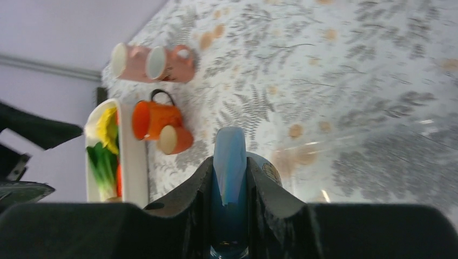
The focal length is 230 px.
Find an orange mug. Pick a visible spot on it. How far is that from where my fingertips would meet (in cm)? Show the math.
Where the fingertips would meet: at (229, 160), depth ≈ 14.9 cm
Orange mug: at (155, 115), depth ≈ 49.5 cm
Ahead = object depth - fingertip depth = 49.5 - 14.9 = 34.6 cm
Right of the fingertips ≈ -16.0 cm
Down from the fingertips ≈ -5.3 cm
Distance = sqrt(ahead^2 + right^2 + down^2) = sqrt(34.6^2 + (-16.0)^2 + (-5.3)^2) = 38.5 cm
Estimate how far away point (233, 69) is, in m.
0.452
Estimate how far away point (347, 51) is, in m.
0.314
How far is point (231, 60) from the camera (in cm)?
45.6
